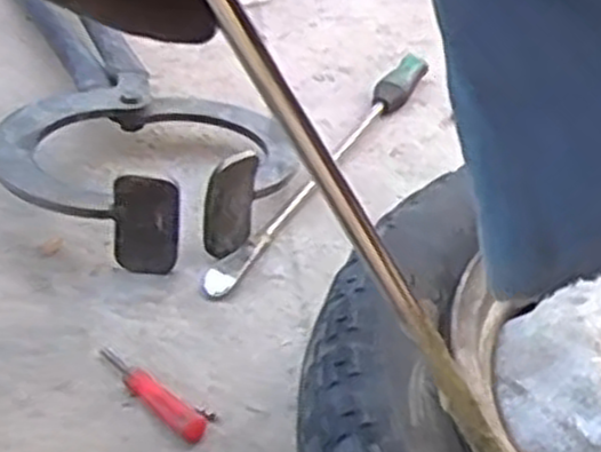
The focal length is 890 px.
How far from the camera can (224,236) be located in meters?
0.61

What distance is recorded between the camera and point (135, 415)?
49.7cm

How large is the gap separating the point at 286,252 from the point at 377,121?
0.691ft

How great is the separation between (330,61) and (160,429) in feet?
1.66

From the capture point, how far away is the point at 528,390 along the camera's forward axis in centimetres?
43.9

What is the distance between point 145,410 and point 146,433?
0.052ft

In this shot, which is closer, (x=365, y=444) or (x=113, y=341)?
(x=365, y=444)

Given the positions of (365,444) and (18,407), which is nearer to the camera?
(365,444)

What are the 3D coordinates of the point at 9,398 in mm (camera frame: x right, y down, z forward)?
(-157, 94, 506)

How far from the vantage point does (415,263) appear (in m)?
0.48

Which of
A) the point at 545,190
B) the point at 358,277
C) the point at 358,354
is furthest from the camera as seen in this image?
the point at 358,277

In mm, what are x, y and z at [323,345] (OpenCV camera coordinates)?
(12, 58, 439)

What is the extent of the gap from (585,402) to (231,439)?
0.19 m

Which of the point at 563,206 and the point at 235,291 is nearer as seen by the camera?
the point at 563,206

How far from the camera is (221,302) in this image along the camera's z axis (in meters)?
0.58

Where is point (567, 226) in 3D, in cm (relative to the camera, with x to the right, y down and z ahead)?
(10.2, 0.0, 33.3)

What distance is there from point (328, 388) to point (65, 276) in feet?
0.84

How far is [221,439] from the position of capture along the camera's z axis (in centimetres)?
48.4

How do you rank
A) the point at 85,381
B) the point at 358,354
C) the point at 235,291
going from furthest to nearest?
the point at 235,291, the point at 85,381, the point at 358,354

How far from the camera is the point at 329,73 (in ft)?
2.88

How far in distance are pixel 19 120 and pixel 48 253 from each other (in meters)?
0.11

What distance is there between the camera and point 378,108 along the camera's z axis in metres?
0.79

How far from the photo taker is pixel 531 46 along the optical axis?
299mm
